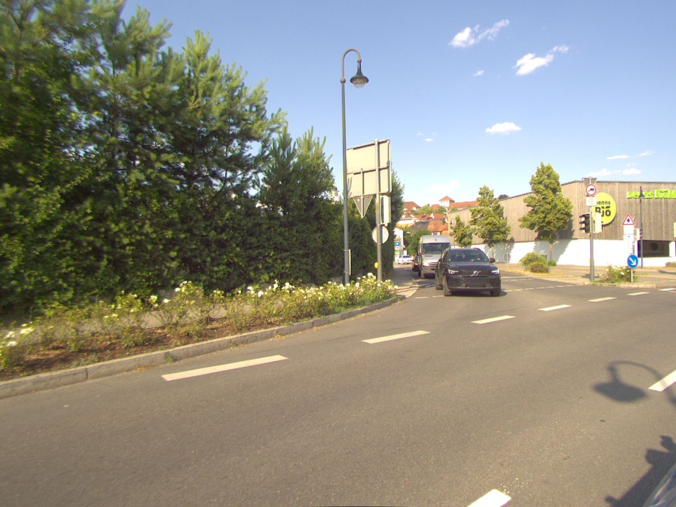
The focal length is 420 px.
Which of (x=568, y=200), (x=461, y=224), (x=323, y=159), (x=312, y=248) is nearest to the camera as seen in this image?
(x=312, y=248)

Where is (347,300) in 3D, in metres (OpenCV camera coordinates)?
(0.24, 1.06, 9.93)

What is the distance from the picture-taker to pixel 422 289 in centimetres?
1648

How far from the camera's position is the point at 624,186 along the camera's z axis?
1584 inches

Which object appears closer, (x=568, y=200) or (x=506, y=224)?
(x=568, y=200)

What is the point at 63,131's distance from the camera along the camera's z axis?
865 cm

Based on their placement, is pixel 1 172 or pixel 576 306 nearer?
pixel 1 172

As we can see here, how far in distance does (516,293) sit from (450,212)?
192ft

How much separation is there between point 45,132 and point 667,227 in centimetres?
5077

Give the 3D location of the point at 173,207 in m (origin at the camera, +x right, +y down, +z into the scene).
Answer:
(-3.72, -1.00, 9.73)

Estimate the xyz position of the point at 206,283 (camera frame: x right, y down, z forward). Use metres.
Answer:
(-3.20, 0.71, 10.44)

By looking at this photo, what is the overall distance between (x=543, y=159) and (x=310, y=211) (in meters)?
34.9

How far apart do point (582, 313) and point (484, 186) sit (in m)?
44.7

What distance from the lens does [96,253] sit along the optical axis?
29.1 feet

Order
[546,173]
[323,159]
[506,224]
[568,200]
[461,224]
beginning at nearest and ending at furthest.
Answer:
[323,159] < [568,200] < [546,173] < [506,224] < [461,224]

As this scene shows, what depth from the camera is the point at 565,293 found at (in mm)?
13948

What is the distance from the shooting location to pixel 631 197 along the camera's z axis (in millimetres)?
40296

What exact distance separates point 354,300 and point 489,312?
10.9ft

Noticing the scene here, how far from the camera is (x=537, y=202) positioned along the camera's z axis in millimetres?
39608

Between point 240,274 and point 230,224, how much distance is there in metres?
1.34

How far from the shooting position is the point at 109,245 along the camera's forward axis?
868 centimetres

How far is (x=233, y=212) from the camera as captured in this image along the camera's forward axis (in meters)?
11.1

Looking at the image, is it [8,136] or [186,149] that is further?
[186,149]
